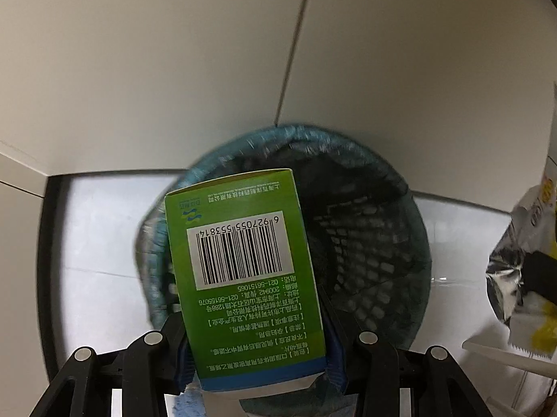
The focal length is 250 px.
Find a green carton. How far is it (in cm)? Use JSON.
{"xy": [236, 231], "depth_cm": 7.7}
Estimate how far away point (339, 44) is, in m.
0.118
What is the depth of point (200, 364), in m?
0.073
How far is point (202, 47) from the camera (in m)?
0.127
